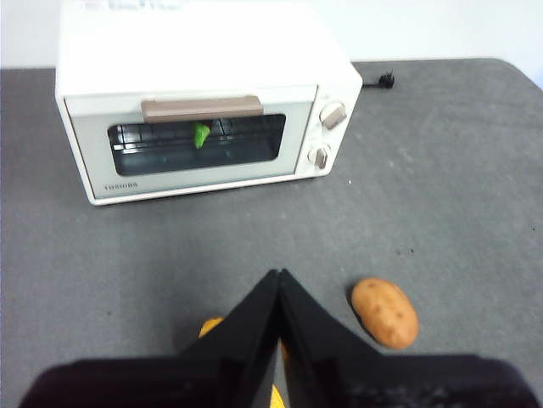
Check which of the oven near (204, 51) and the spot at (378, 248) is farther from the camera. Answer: spot at (378, 248)
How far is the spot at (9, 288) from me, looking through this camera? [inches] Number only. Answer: 18.3
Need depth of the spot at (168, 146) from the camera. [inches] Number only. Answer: 20.2
